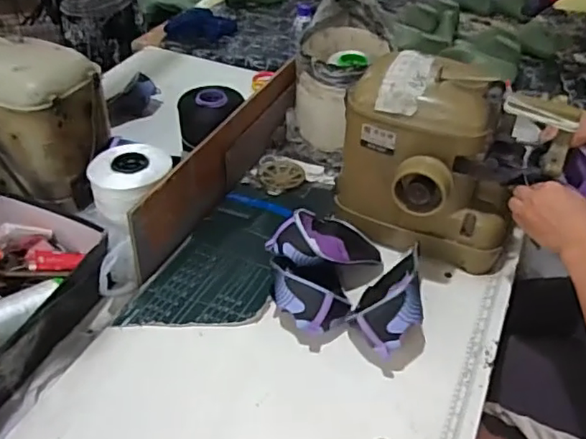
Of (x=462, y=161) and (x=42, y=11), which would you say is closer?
(x=462, y=161)

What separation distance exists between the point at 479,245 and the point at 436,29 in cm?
95.2

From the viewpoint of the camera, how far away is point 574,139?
875mm

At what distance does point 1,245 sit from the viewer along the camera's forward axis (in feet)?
2.960

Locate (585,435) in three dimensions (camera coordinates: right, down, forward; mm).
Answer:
(461, 340, 895)

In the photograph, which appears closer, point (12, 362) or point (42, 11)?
point (12, 362)

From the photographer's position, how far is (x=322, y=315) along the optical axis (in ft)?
2.624

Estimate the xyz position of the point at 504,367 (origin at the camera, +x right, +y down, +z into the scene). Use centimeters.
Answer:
(36.1, 25.2, 97.0)

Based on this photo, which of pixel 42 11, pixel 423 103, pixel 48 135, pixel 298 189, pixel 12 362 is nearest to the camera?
pixel 12 362

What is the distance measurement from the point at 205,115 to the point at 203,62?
1.717ft

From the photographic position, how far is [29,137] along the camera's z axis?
927 millimetres

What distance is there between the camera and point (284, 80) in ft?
3.896

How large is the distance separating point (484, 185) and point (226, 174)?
0.462 m

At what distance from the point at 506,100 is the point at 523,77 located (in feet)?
2.304

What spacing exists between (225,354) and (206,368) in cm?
3.3

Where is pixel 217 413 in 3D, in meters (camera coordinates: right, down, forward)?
(-0.098, 0.253, 0.744)

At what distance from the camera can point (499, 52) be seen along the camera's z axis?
4.899 ft

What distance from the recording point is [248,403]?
2.490ft

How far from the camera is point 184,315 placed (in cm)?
86.0

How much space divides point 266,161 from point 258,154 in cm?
2.1

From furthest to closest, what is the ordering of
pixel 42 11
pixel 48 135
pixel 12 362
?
1. pixel 42 11
2. pixel 48 135
3. pixel 12 362

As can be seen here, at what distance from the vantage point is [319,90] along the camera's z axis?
1.130 meters

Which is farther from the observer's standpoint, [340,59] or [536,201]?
[340,59]
